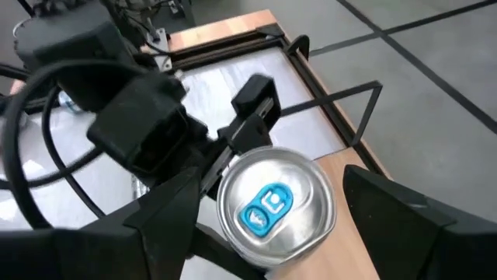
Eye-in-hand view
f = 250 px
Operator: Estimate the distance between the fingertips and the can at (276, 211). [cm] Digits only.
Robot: 2
